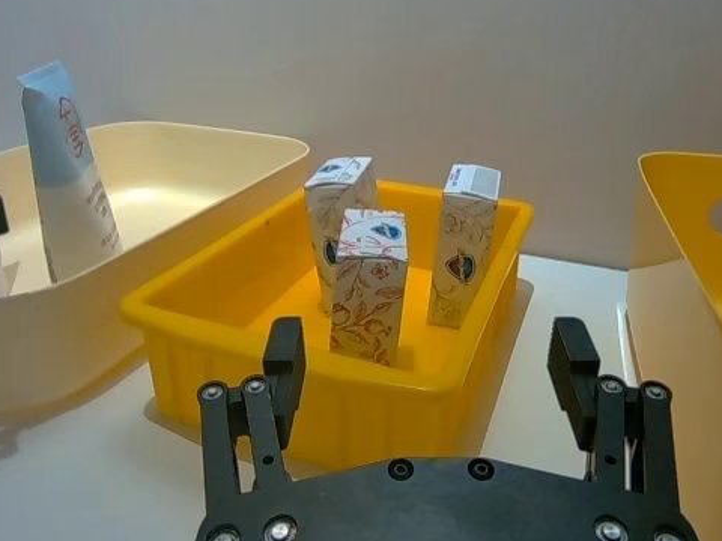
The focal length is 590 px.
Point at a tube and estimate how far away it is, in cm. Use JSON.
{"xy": [80, 233], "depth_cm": 36.5}
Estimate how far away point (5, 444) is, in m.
0.30
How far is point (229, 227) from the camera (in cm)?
42.6
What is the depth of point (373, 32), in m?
0.51
